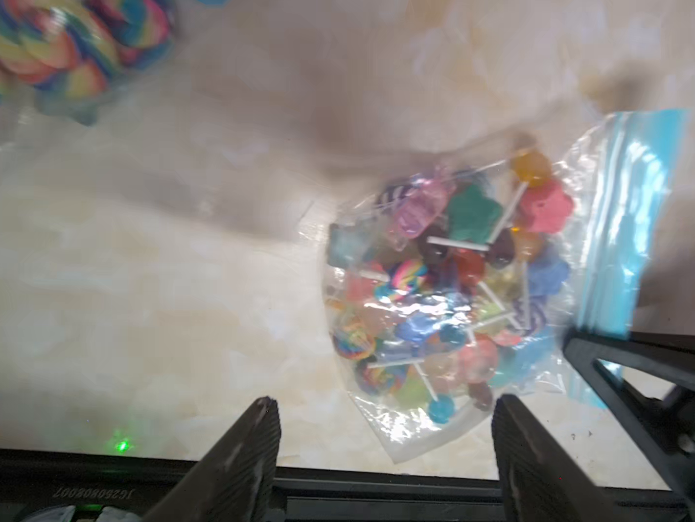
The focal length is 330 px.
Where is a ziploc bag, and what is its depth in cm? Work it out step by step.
Pixel: (494, 250)
Opposite edges: (335, 350), (658, 210)
Apparent size = √((658 - 335)² + (350 - 210)²) = 352 px
True size ≈ 15.4 cm
Depth = focal length · true size / apparent size = 330 · 15.4 / 352 = 14.4 cm
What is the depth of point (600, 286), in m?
0.16
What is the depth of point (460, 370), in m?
0.15
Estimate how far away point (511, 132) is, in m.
0.13
